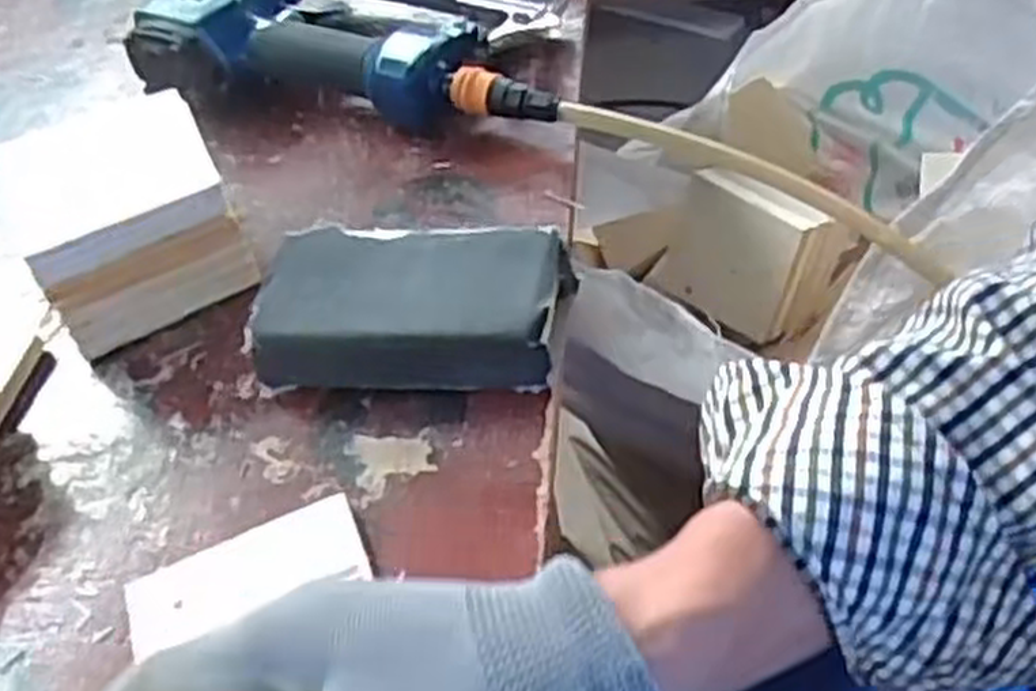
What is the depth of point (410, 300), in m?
0.481
